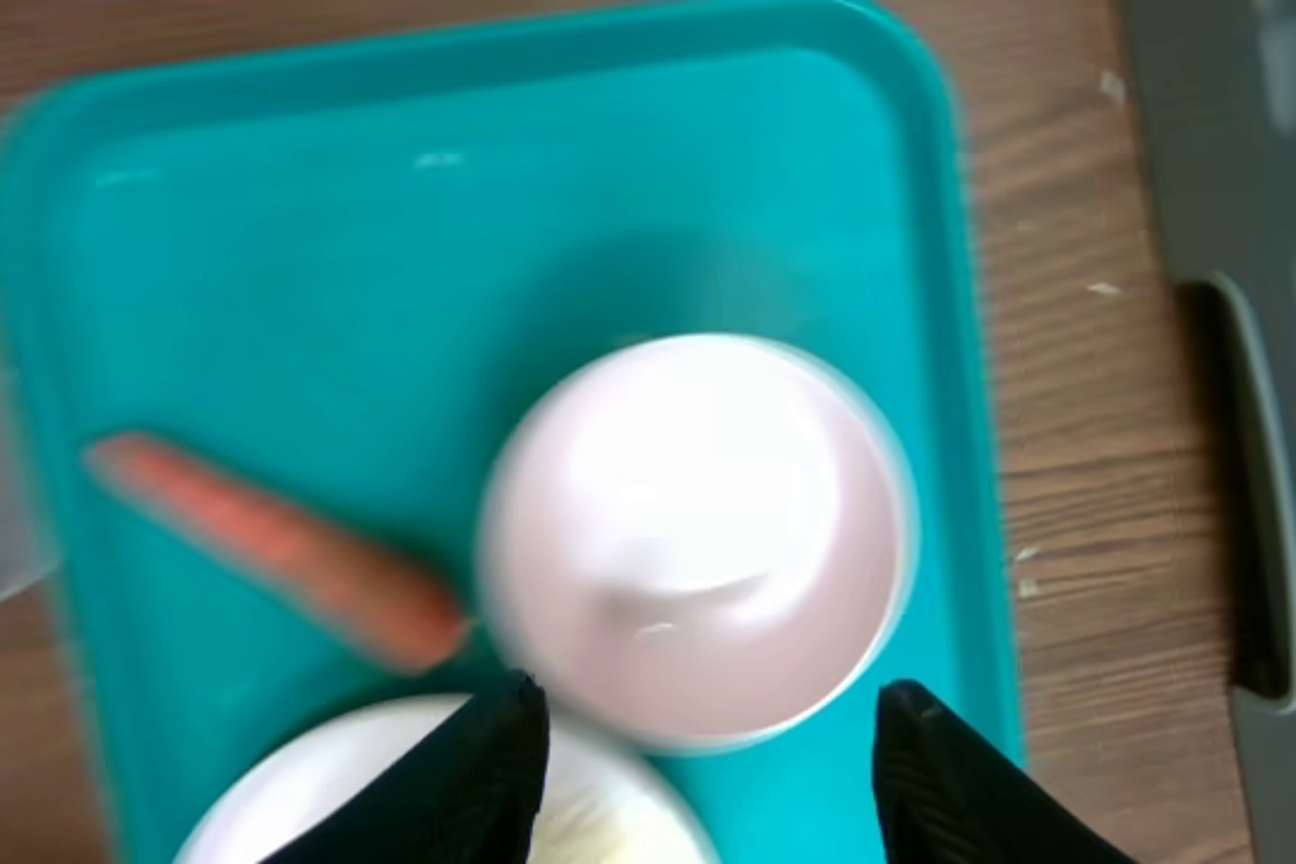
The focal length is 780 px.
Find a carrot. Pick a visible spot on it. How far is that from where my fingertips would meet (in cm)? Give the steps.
Where the fingertips would meet: pixel (704, 710), depth ≈ 9.5 cm
Carrot: pixel (344, 577), depth ≈ 24.4 cm
Ahead = object depth − fingertip depth = 24.4 − 9.5 = 14.9 cm
Right of the fingertips ≈ -11.5 cm
Down from the fingertips ≈ 1.1 cm
Straight-line distance = √(ahead² + right² + down²) = √(14.9² + (-11.5)² + 1.1²) = 18.9 cm
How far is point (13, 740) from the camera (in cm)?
26.6
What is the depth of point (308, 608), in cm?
26.3
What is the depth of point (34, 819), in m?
0.269
